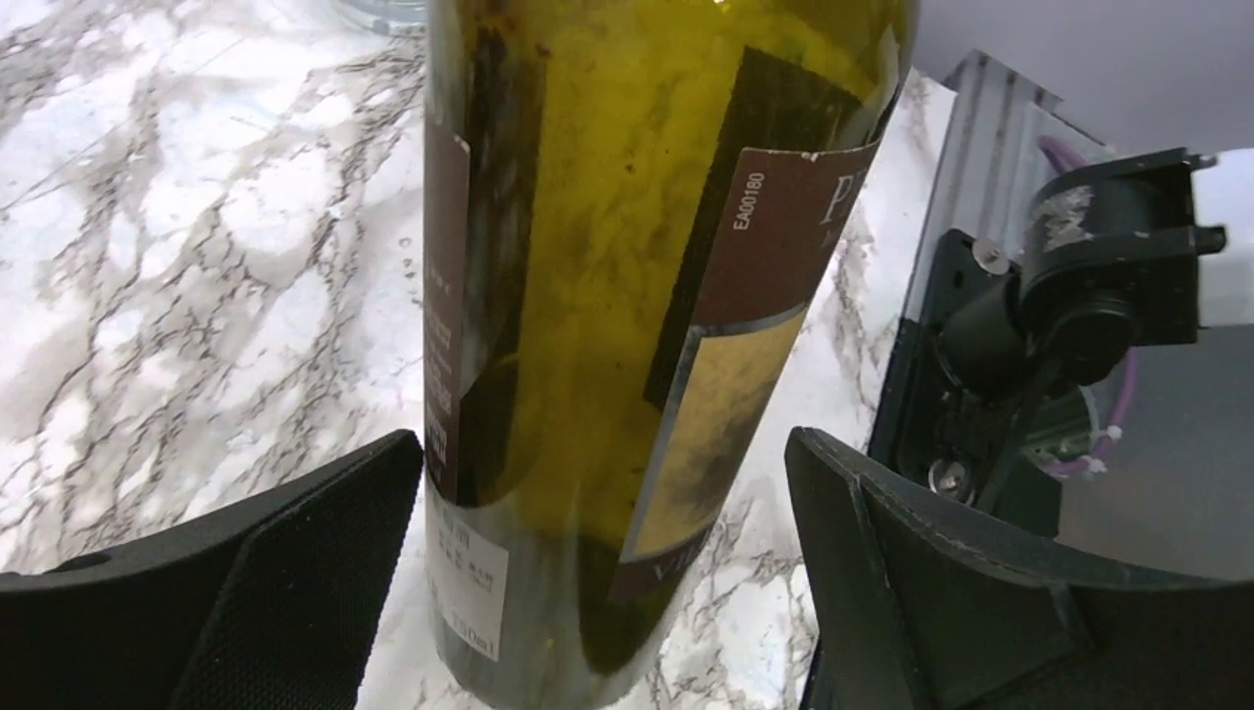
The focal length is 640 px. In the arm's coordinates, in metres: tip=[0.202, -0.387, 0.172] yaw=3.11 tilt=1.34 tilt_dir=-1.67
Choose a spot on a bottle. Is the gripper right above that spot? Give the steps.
Bottle: at (655, 129)
Going straight down, the gripper lands at: (601, 443)
Error right in the image ≈ -0.016 m, after correcting for the viewing angle (in raw pixels, the point is right of the landing spot)
Error up in the image ≈ 0.007 m
Image right, in the arm's axes = (cos(yaw), sin(yaw)) = (cos(3.11), sin(3.11)) = (-1.000, 0.032)
Image up, in the arm's axes = (-sin(yaw), cos(yaw)) = (-0.032, -1.000)
Move = error right · image right + error up · image up = -0.016 · (-1.000, 0.032) + 0.007 · (-0.032, -1.000) = (0.016, -0.008) m
New position = tip + move = (0.202, -0.387) + (0.016, -0.008) = (0.218, -0.395) m
Distance to move = √(0.016² + (-0.008)²) = 0.018 m
Lined up (within 0.02 m)? 0.018 < 0.02, so yes
